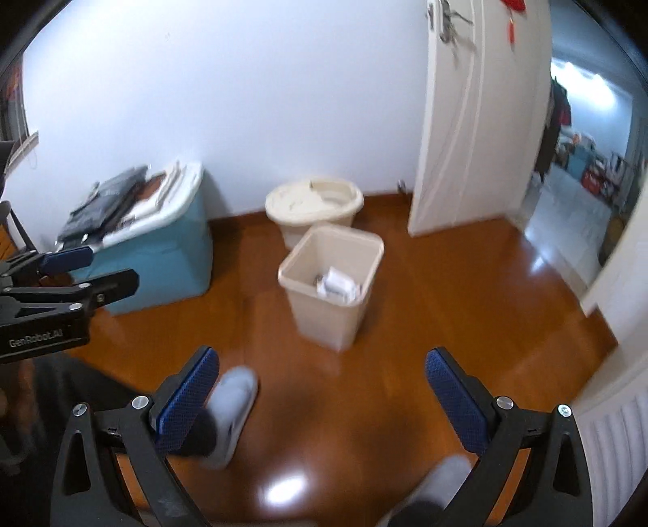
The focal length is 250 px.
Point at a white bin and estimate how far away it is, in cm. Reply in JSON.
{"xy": [327, 321], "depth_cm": 59.7}
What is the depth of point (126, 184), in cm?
63.5
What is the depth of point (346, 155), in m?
1.027
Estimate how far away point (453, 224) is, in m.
1.111
